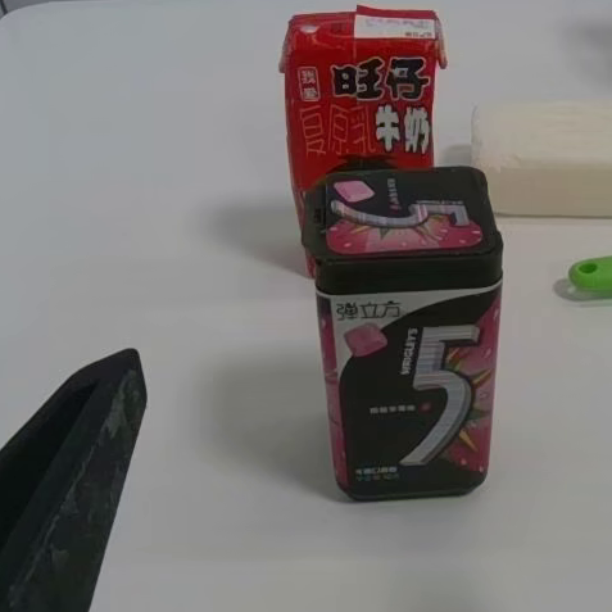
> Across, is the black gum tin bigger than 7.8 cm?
No.
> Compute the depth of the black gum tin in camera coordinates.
18.3 cm.
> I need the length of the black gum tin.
8.3 cm.
